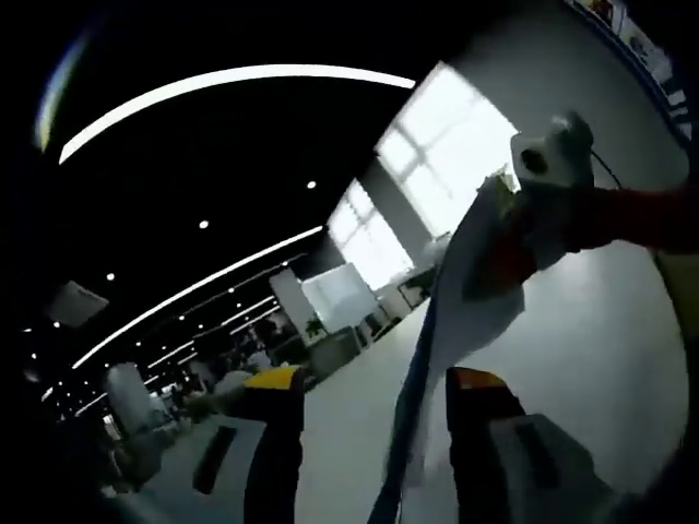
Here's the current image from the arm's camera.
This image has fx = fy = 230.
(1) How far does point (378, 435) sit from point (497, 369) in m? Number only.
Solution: 0.27
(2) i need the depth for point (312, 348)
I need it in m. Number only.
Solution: 1.37
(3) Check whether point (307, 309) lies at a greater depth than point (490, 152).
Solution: Yes
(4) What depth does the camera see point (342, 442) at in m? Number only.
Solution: 0.40
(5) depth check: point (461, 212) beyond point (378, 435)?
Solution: Yes
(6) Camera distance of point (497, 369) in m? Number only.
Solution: 0.36
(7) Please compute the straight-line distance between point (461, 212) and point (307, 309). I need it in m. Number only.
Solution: 4.40
